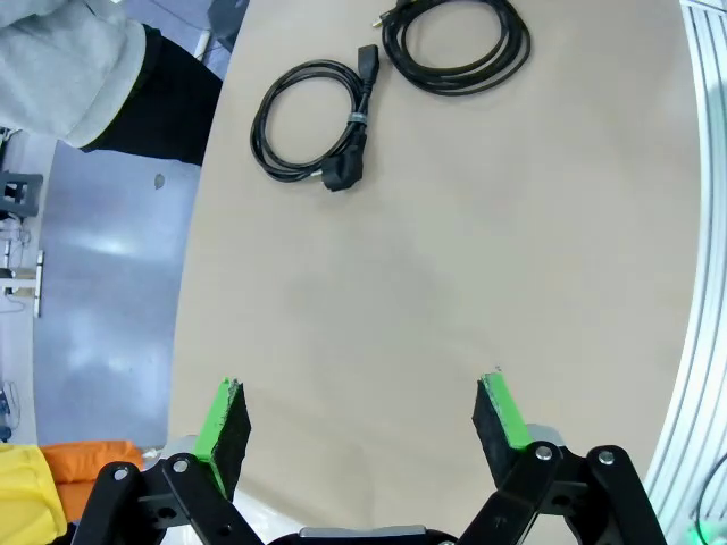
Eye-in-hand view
Q: From the point at (105, 190), how far is the plug coil located at (258, 126)?
Options: 83.6 inches | 153.6 inches
A: 83.6 inches
Q: What's the depth to the point at (105, 190)?
Options: 167.4 inches | 81.1 inches | 19.1 inches | 39.3 inches
A: 81.1 inches
Q: The point at (152, 231) and the point at (644, 24): distance?
Options: 44.7 inches | 80.2 inches
A: 80.2 inches
Q: I want to know how far the plug coil located at (258, 126) is from the camera.
Options: 18.9 inches | 10.6 inches
A: 18.9 inches
Q: How much is the distance from the point at (521, 374) to the point at (277, 142)?
Options: 7.0 inches | 14.9 inches
A: 14.9 inches
Q: Could you estimate how far the point at (379, 399) is from the camera?
Options: 8.0 inches | 3.9 inches | 16.3 inches
A: 16.3 inches
Q: Looking at this photo, what's the depth of the point at (521, 374)?
Options: 14.1 inches | 4.9 inches | 8.3 inches | 2.9 inches
A: 14.1 inches
